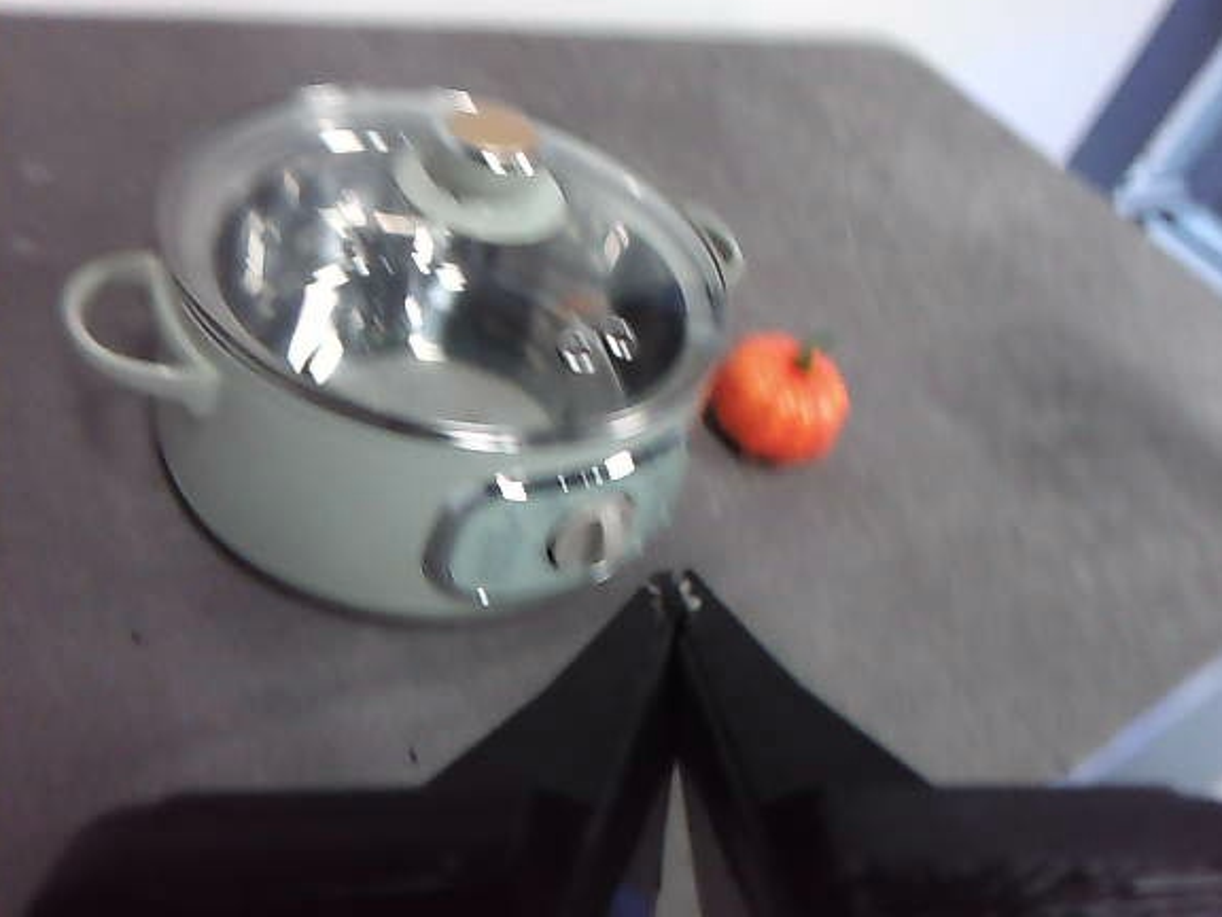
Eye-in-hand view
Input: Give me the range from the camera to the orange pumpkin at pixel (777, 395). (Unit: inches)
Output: The depth is 22.1 in.
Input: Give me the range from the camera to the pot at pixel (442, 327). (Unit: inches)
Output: The depth is 20.8 in.
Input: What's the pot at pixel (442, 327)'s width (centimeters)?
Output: The pot at pixel (442, 327): about 22.9 cm.
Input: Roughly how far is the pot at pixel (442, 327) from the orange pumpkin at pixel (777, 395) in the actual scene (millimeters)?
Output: Around 194 mm, point to point.
